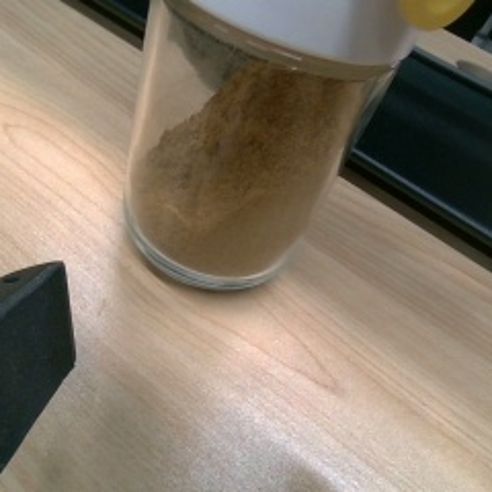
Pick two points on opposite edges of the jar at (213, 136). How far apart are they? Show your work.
Actual size ≈ 4.2 cm
Edges: (133, 125), (344, 154)
Size in pixels = sqrt((344 - 133)^2 + (154 - 125)^2) = 213 px
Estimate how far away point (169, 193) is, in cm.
9.0
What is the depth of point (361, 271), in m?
0.130
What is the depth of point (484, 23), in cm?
140.2
